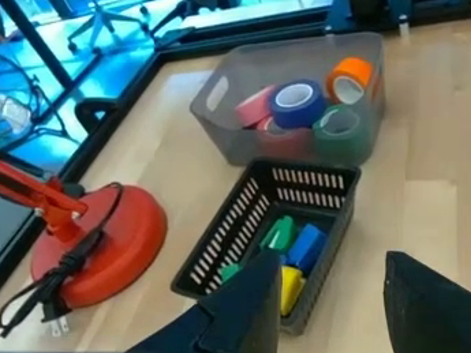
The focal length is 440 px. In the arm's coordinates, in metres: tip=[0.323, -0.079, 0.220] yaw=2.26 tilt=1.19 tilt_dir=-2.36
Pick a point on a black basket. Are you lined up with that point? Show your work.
Black basket: pixel (302, 190)
Going straight down, the gripper lands: below the image
Gap right in the image ≈ -0.045 m
Gap up in the image ≈ 0.249 m
Image right, in the arm's axes = (cos(yaw), sin(yaw)) = (cos(2.26), sin(2.26)) = (-0.636, 0.772)
Image up, in the arm's axes = (-sin(yaw), cos(yaw)) = (-0.772, -0.636)
Move = gap right × image right + gap up × image up = -0.045 × (-0.636, 0.772) + 0.249 × (-0.772, -0.636) = (-0.164, -0.193) m
New position = tip + move = (0.323, -0.079) + (-0.164, -0.193) = (0.159, -0.272) m
Length of the move = √((-0.164)² + (-0.193)²) = 0.253 m
Lined up (within 0.02 m)? 0.253 ≥ 0.02, so no
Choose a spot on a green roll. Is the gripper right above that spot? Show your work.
Green roll: pixel (341, 128)
Going straight down, the gripper lands: below the image
Gap right in the image ≈ 0.001 m
Gap up in the image ≈ 0.324 m
Image right, in the arm's axes = (cos(yaw), sin(yaw)) = (cos(2.26), sin(2.26)) = (-0.636, 0.772)
Image up, in the arm's axes = (-sin(yaw), cos(yaw)) = (-0.772, -0.636)
Move = gap right × image right + gap up × image up = 0.001 × (-0.636, 0.772) + 0.324 × (-0.772, -0.636) = (-0.251, -0.205) m
New position = tip + move = (0.323, -0.079) + (-0.251, -0.205) = (0.072, -0.284) m
Length of the move = √((-0.251)² + (-0.205)²) = 0.324 m
Lined up (within 0.02 m)? 0.324 ≥ 0.02, so no
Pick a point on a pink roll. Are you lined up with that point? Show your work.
Pink roll: pixel (253, 111)
Going straight down, the gripper lands: below the image
Gap right in the image ≈ -0.097 m
Gap up in the image ≈ 0.382 m
Image right, in the arm's axes = (cos(yaw), sin(yaw)) = (cos(2.26), sin(2.26)) = (-0.636, 0.772)
Image up, in the arm's axes = (-sin(yaw), cos(yaw)) = (-0.772, -0.636)
Move = gap right × image right + gap up × image up = -0.097 × (-0.636, 0.772) + 0.382 × (-0.772, -0.636) = (-0.233, -0.318) m
New position = tip + move = (0.323, -0.079) + (-0.233, -0.318) = (0.090, -0.397) m
Length of the move = √((-0.233)² + (-0.318)²) = 0.394 m
Lined up (within 0.02 m)? 0.394 ≥ 0.02, so no
